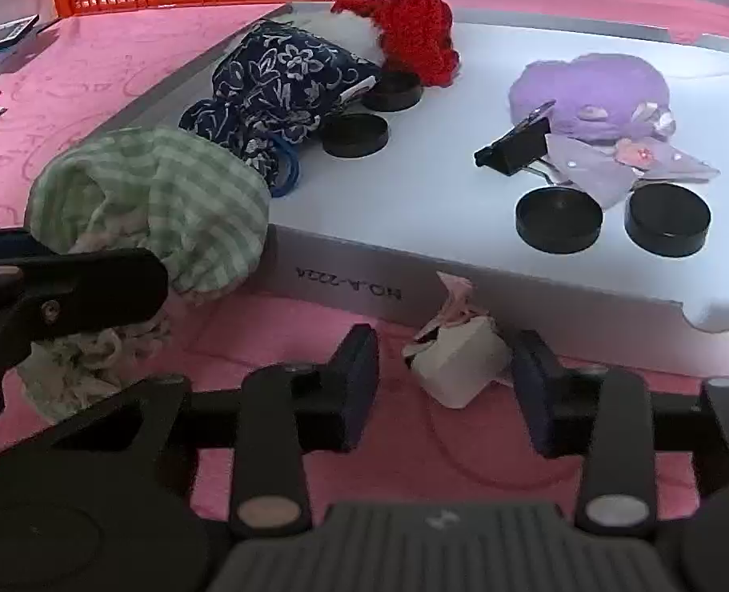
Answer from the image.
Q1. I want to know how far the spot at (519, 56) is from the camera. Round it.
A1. Somewhere near 13 in.

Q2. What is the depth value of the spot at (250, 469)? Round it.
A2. 3 in.

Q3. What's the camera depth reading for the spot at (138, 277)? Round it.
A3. 5 in from the camera.

